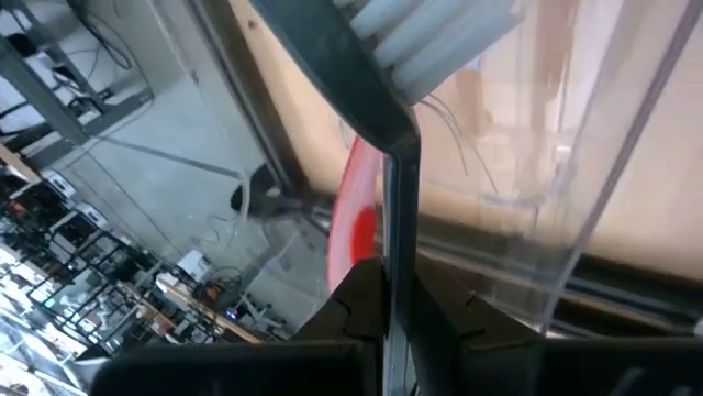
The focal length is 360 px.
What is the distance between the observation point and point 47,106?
1.991 meters

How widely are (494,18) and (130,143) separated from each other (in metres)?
3.540

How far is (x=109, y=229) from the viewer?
177.29 inches

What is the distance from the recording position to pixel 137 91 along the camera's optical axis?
2.299m

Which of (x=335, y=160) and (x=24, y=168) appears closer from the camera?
(x=335, y=160)

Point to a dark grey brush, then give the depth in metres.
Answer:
(398, 165), 0.072 metres

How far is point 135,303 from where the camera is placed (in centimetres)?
453.2

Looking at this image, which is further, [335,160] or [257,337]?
[257,337]

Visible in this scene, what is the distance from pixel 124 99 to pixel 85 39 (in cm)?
39.1

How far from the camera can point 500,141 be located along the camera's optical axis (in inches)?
7.70

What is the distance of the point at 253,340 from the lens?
2004 mm

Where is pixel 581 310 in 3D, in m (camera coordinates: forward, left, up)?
(0.235, -0.152, -0.073)

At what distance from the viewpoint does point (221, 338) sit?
7.755 ft

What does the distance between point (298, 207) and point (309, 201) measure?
11mm

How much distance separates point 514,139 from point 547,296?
13.1cm

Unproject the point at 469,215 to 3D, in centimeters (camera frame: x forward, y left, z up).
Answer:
(24.9, -8.1, -0.9)

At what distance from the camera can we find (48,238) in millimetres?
4203

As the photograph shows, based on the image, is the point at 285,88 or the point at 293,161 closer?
the point at 285,88
